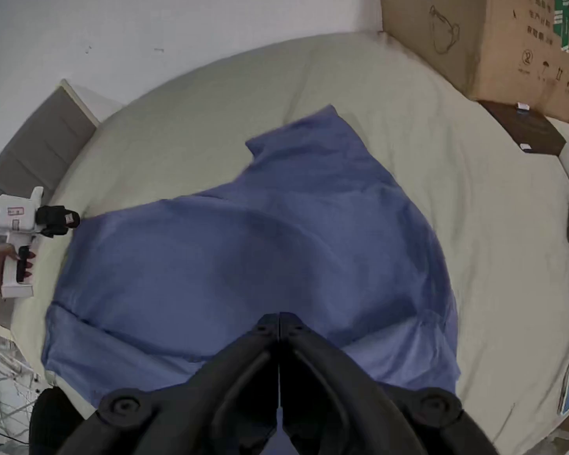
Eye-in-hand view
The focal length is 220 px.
Input: What's the camera depth reading for the surface at (145, 379)?
Output: 19.6 centimeters
Input: Report the depth value at the cloth @ (246, 250).
Output: 25.3 centimeters
Input: Estimate the distance that separates the cloth @ (246, 250) and the surface at (130, 103).
Output: 111.7 centimeters
Input: Of the two, the surface at (384, 291) and the surface at (130, 103), which one is farther back?
Output: the surface at (130, 103)
Input: Quick check: how far is the surface at (158, 155) from the surface at (170, 360)?
Output: 40.4 centimeters
